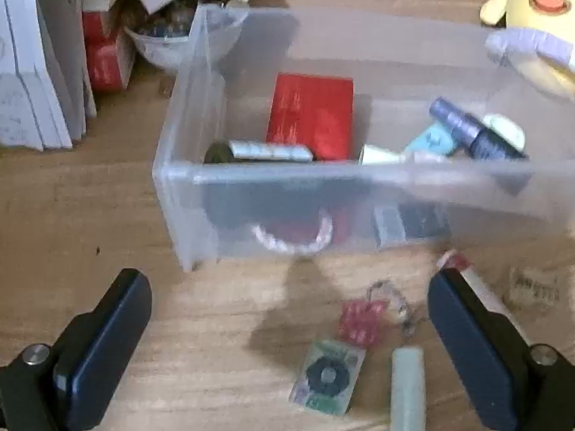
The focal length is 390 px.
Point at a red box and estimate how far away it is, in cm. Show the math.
Position in the image: (310, 113)
Endpoints: (270, 114), (353, 121)
Size in pixels = √((353 - 270)² + (121 - 114)²) = 83 px
Physical size ≈ 5.5 cm
Distance from the camera = focal length × physical size / size in pixels = 390 × 5.5 / 83 = 25.8 cm
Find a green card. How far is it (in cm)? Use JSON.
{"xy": [327, 379], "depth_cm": 15.4}
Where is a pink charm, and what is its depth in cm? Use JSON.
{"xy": [363, 321], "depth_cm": 18.5}
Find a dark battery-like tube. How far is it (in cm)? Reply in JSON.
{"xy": [256, 152], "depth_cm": 18.5}
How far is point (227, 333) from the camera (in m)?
0.179
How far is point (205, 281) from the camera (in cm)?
19.9
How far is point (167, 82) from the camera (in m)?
0.323
